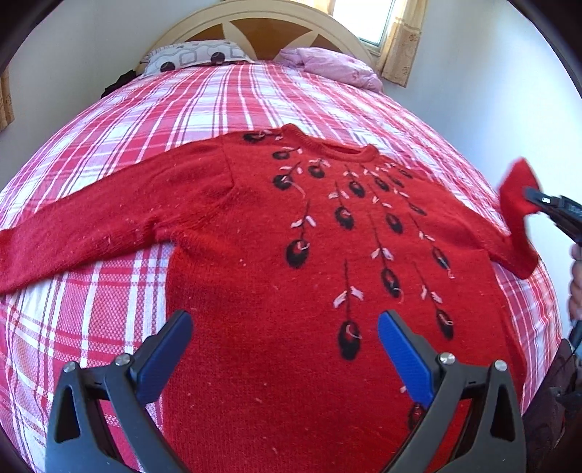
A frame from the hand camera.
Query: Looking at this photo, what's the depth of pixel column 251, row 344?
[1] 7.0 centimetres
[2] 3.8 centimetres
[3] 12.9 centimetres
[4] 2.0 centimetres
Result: 3
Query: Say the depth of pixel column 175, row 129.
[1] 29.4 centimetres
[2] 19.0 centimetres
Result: 1
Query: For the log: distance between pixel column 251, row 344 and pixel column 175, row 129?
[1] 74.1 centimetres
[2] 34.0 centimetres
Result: 2
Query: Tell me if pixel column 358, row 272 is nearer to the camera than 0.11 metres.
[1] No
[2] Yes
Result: 1
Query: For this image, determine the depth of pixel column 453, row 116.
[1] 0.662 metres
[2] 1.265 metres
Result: 2
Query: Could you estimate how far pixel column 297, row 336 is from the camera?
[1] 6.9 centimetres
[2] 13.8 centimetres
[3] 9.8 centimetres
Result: 2
